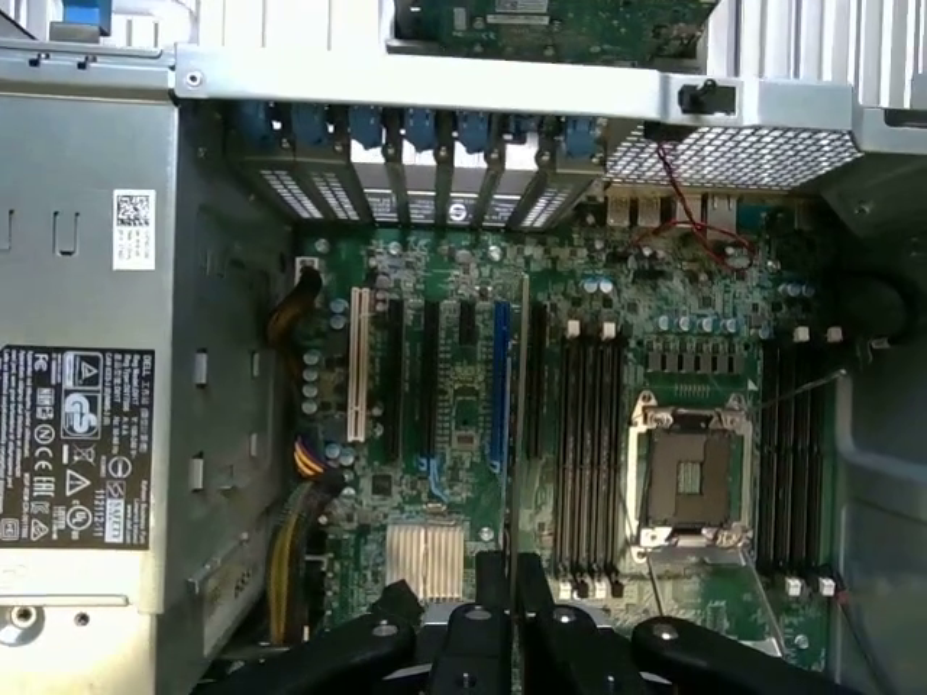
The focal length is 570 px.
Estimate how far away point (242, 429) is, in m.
0.26
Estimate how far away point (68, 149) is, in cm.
18.0
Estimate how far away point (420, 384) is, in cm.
33.0
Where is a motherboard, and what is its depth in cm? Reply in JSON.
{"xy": [574, 397], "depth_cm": 33.8}
